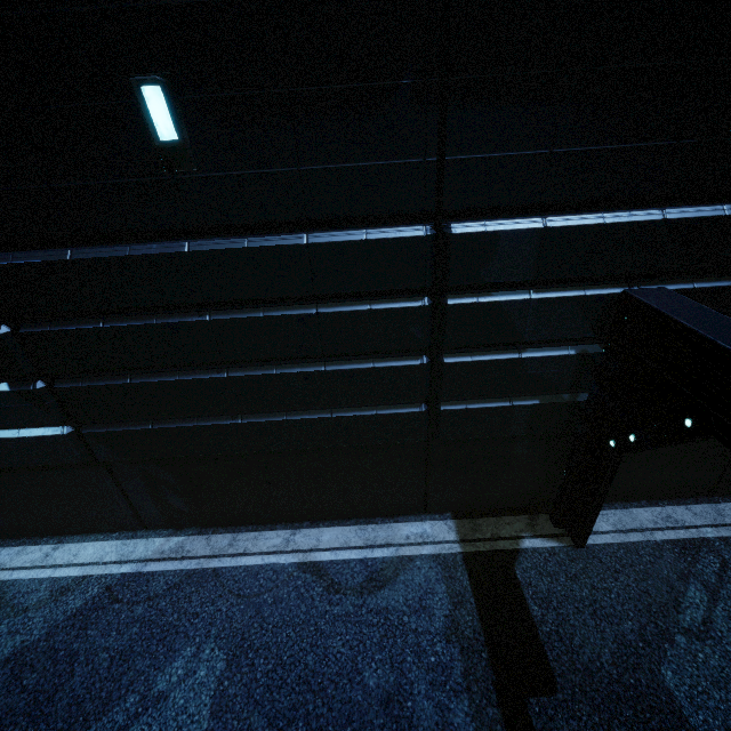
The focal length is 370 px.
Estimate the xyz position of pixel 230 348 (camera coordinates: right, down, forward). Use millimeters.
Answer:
(-1985, -243, 5359)

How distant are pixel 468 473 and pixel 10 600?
895cm

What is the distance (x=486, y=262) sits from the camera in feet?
15.7

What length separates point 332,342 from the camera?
17.5 ft

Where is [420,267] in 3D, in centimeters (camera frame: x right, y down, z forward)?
(73, -128, 480)

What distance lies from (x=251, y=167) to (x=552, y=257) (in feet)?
12.9

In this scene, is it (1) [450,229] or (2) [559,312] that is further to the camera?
(2) [559,312]

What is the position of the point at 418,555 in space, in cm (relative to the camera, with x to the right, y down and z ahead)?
(103, 368, 708)

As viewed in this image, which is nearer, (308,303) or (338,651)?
(308,303)

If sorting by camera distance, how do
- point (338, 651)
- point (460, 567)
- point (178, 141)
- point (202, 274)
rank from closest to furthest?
point (178, 141)
point (202, 274)
point (338, 651)
point (460, 567)

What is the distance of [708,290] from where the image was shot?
5.09 m

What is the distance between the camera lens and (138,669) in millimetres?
5785

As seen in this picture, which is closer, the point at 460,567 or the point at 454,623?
the point at 454,623

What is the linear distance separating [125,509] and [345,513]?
4.51 meters

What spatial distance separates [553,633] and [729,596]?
315 centimetres

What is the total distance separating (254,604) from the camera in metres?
6.50

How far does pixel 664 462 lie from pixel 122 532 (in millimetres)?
11271

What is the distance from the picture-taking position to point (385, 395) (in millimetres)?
5883

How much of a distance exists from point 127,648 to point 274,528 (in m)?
2.92

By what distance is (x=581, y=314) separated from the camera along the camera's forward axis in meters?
5.22

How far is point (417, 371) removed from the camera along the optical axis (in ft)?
18.6

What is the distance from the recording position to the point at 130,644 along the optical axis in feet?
20.0

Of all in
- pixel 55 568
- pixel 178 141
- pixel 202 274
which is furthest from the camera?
pixel 55 568
